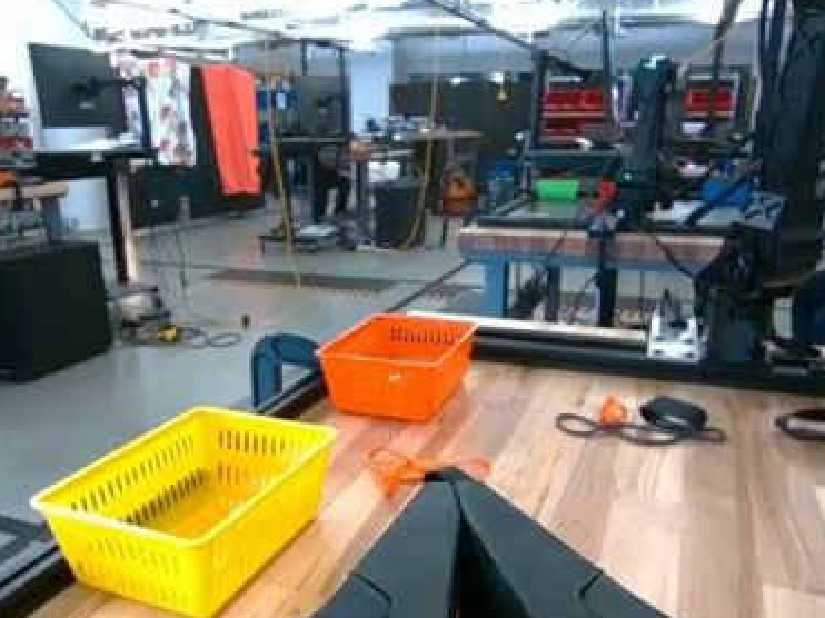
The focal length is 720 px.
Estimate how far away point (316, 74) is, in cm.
504.6
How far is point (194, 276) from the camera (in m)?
5.20
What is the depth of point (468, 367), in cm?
76.9
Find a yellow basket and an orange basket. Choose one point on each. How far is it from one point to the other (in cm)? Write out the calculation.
Yellow basket: pixel (179, 512), depth ≈ 47.3 cm
Orange basket: pixel (412, 341), depth ≈ 77.3 cm
Gap in the image plane ≈ 20.9 cm
Depth gap = 77.3 − 47.3 = 30.0 cm
Straight-line distance = √(gap in the image plane² + depth gap²) = √(20.9² + 30.0²) = 36.6 cm
